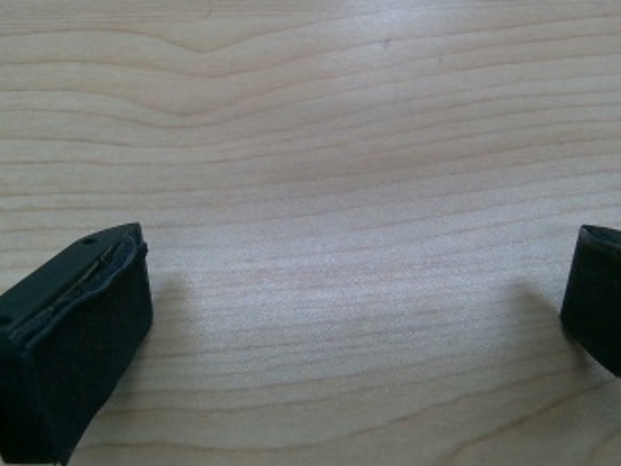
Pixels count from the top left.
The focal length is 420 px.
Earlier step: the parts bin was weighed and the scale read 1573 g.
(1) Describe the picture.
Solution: Two black gripper fingers are seen over a bare, pale surface with a wood-grain pattern.
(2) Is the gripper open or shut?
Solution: Open
(3) i need the depth for the point at (608,311)
Measure in cm.
Solution: 8.2 cm
(4) Looking at this photo, what's the depth of the table at (338,117) in cm?
Solution: 15.3 cm
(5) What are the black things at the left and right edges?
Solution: They are the fingers of the gripper.
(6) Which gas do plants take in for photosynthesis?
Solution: Carbon dioxide
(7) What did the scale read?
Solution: 1573 g
